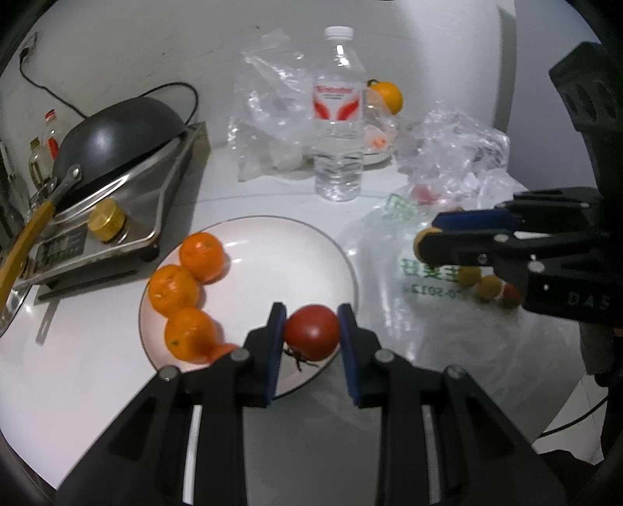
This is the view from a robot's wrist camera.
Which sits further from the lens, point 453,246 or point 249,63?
Point 249,63
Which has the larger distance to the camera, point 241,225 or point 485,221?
Point 241,225
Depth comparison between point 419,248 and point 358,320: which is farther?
Point 358,320
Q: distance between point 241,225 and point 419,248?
Approximately 17 cm
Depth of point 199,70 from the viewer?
Approximately 39 cm
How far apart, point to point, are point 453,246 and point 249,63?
Approximately 33 cm
